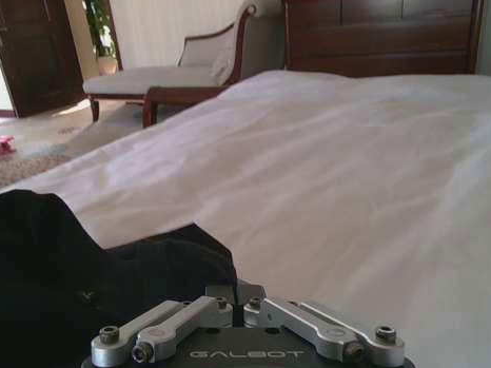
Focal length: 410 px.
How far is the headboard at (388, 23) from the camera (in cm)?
229.4
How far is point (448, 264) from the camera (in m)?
0.365
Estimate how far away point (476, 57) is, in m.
2.222
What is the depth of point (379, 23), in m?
2.399
